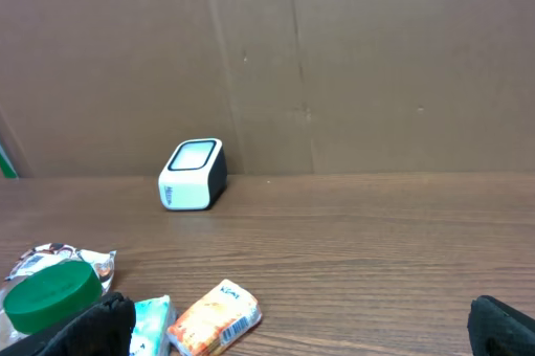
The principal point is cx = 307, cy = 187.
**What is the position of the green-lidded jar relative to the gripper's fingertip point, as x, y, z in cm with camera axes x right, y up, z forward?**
-20.7, -5.1, 18.8

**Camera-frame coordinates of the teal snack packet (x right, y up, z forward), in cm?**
-14.4, -12.0, 32.1

